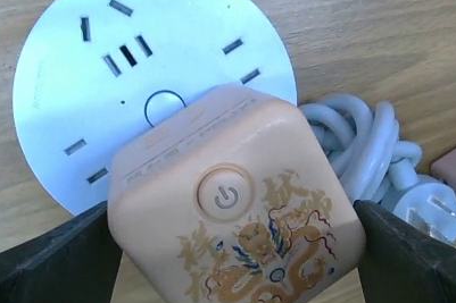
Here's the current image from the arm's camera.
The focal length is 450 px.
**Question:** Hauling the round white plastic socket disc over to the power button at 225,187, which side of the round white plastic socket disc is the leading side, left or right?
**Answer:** Right.

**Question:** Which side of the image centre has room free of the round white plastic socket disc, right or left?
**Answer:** Right.

